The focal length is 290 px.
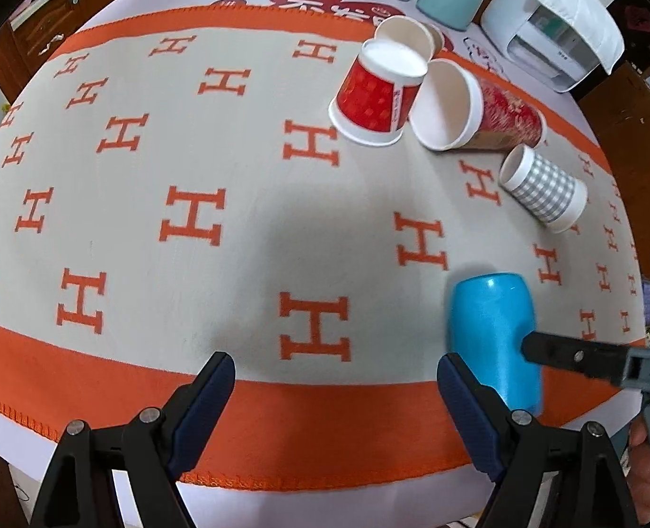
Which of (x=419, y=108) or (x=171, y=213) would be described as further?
(x=419, y=108)

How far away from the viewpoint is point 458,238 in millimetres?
237

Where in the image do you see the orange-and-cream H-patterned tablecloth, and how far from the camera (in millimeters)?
(192, 148), 209 millimeters

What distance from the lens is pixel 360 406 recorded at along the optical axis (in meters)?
0.18

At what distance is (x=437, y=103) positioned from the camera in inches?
9.10

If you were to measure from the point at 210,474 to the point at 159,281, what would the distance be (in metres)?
0.14

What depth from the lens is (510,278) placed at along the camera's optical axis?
175 mm

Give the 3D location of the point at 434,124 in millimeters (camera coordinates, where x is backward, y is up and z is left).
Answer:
(-243, 136, -104)

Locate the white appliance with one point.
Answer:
[556,20]

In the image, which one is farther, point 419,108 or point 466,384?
point 419,108

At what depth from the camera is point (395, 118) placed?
0.22m

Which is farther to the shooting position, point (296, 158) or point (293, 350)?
point (296, 158)

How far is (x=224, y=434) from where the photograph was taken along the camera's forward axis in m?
0.16

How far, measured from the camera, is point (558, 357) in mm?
117

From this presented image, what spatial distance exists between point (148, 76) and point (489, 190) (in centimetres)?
39.0

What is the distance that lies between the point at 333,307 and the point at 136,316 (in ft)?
0.46

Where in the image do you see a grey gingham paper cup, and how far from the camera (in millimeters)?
(544, 188), 225 millimeters

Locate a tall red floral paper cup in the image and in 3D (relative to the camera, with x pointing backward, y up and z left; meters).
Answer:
(480,105), at (-0.193, 0.136, -0.130)

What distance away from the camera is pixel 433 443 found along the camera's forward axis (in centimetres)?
18.2

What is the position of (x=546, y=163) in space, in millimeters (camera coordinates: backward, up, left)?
(-221, 107, -225)

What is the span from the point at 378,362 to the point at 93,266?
22.3 centimetres

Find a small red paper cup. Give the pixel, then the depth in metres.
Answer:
(376, 96), 0.196 metres
